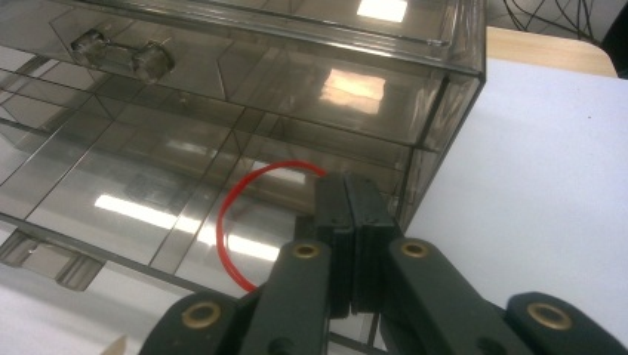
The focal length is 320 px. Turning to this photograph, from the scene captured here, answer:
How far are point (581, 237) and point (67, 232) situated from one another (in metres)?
0.276

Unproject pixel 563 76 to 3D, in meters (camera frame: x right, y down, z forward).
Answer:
(0.200, -0.081, 0.256)

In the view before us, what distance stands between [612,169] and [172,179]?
0.887 ft

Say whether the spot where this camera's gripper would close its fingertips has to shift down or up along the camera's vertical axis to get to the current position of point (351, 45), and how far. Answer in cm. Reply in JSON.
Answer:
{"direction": "up", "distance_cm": 4.3}

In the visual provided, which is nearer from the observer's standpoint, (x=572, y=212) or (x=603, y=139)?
(x=572, y=212)

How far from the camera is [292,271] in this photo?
6.5cm

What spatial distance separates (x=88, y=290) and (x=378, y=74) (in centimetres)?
16.4

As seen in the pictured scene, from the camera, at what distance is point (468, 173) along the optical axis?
197 mm

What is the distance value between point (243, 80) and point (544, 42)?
34.6 centimetres

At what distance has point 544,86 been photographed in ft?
0.813

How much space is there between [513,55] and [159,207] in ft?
1.090

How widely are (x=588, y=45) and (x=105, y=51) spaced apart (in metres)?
0.416

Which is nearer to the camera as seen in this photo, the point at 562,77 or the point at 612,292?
the point at 612,292

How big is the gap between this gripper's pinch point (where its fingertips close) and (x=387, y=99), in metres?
0.036

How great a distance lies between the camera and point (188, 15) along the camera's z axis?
0.099 meters

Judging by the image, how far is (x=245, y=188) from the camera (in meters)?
0.185

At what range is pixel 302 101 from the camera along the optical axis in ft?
0.371

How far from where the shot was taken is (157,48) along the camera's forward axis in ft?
0.364

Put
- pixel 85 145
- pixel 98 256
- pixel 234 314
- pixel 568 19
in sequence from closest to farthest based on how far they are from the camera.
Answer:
pixel 234 314
pixel 98 256
pixel 85 145
pixel 568 19

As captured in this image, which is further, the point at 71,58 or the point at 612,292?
the point at 612,292

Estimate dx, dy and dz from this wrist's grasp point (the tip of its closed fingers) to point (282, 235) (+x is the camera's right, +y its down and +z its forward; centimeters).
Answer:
(-2.5, 2.4, 5.7)

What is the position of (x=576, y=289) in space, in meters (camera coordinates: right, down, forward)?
(0.128, 0.055, 0.156)

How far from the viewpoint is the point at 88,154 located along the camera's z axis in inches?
7.86

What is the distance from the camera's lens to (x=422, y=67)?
87mm

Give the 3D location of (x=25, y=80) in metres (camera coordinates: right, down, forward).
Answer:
(-0.163, -0.055, 0.182)

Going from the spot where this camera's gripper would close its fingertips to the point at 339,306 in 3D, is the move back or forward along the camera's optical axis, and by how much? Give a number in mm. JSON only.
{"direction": "back", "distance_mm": 31}

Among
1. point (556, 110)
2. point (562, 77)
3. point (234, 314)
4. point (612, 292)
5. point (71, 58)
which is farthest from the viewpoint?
point (562, 77)
